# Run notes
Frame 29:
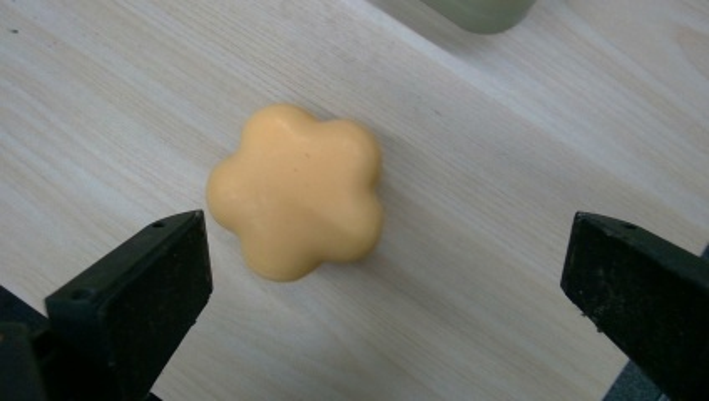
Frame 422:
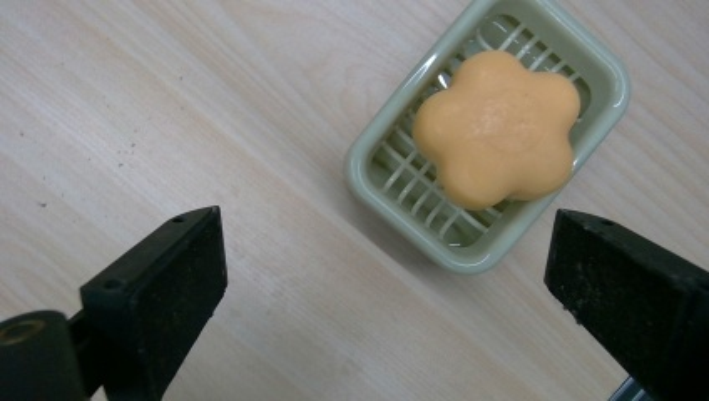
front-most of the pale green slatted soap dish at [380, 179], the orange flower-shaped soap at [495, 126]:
orange flower-shaped soap
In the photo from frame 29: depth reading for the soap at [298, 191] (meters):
0.127
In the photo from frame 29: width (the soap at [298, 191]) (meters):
0.062
